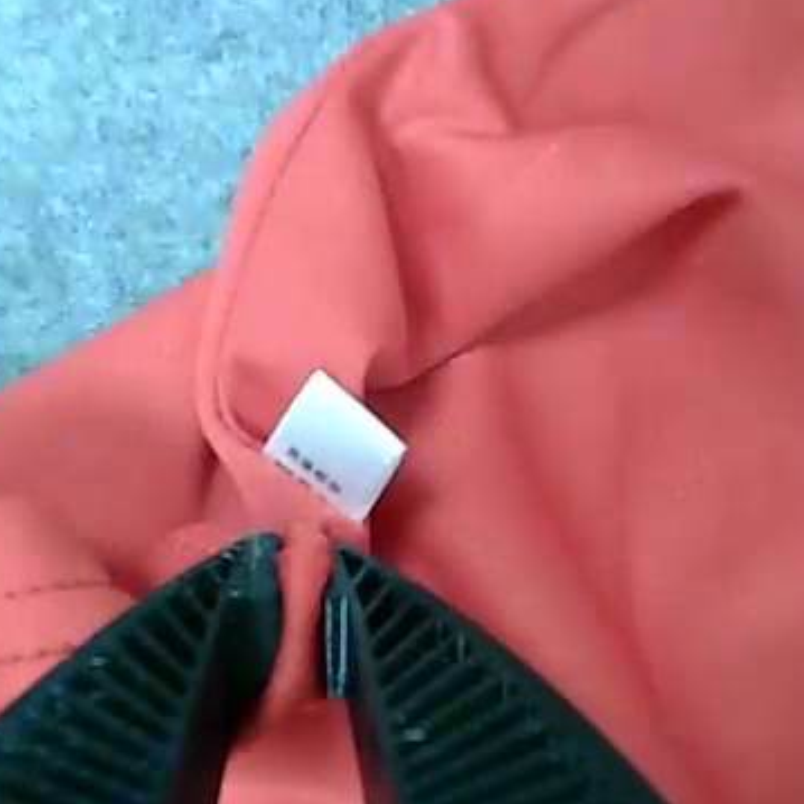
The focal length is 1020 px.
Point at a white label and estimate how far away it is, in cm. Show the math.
Position in the image: (332, 449)
Edges: (309, 484), (368, 408)
Apparent span = sqrt((368 - 309)^2 + (484 - 408)^2) = 96 px
Real span ≈ 1.3 cm
Distance = focal length * real span / apparent span = 1020 * 1.3 / 96 = 13.8 cm
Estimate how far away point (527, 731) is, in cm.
9.3
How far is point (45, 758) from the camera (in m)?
0.089
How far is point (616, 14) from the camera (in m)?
0.140
